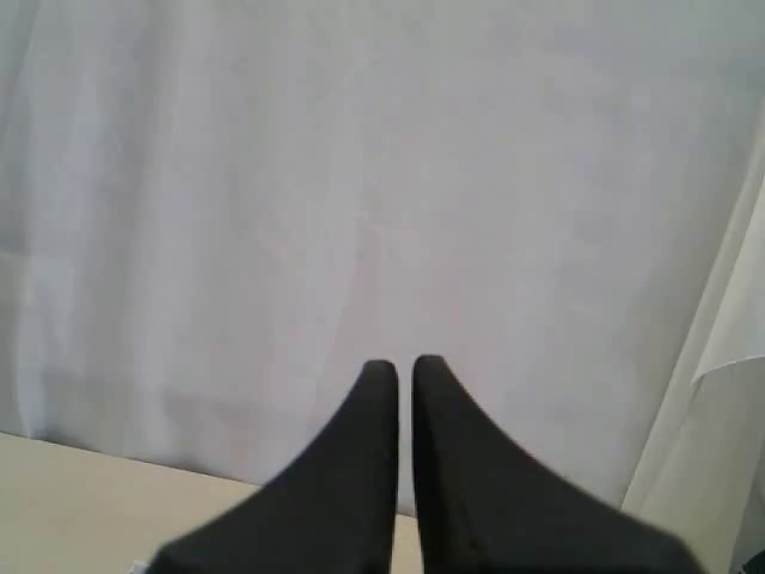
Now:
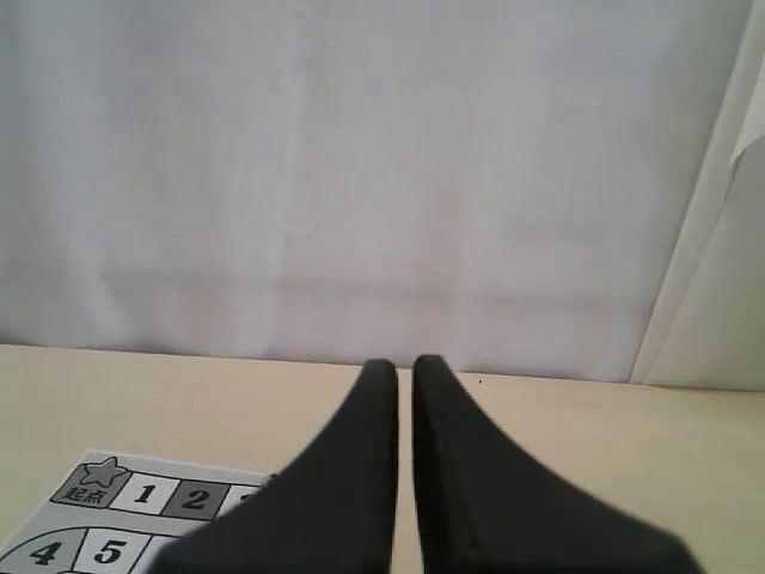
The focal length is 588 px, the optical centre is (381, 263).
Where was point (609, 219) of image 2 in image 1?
[591, 410]
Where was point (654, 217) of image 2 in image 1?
[629, 414]
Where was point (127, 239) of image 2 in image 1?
[189, 372]
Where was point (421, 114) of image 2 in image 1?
[443, 306]
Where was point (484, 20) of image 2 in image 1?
[500, 245]
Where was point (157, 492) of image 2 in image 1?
out of view
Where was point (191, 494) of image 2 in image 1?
out of view
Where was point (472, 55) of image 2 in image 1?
[489, 268]
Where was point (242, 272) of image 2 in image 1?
[278, 411]
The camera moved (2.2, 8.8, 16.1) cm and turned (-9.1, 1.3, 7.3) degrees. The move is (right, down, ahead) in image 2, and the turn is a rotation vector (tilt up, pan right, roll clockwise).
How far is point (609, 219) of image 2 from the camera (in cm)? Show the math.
Same point in image 1: (591, 410)
Lens distortion: small
Without the rotation = (591, 410) rotated by (9.1, -1.3, -7.3) degrees = (582, 287)
Disparity in y = 287 - 219 = 68 px
Pixels from centre = 287 - 263 = 24 px
Depth = (focal length × move down - pixels from centre × move ahead) / disparity = (588 × 8.8 - 24 × 16.1) / 68 = (5174.4 - 386.4) / 68 = 4788 / 68 = 70.4 cm
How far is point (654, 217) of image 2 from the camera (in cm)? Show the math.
Same point in image 1: (629, 414)
Lens distortion: small
Without the rotation = (629, 414) rotated by (9.1, -1.3, -7.3) degrees = (619, 286)
Disparity in y = 286 - 217 = 69 px
Pixels from centre = 286 - 263 = 23 px
Depth = (focal length × move down - pixels from centre × move ahead) / disparity = (588 × 8.8 - 23 × 16.1) / 69 = (5174.4 - 370.3) / 69 = 4804.1 / 69 = 69.6 cm
